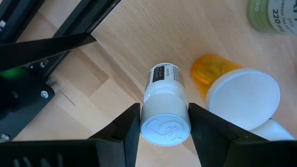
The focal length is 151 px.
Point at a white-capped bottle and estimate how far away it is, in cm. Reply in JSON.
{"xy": [165, 111], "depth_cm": 9.2}
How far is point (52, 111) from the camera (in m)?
0.24
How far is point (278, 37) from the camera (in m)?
0.14
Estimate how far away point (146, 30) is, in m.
0.14
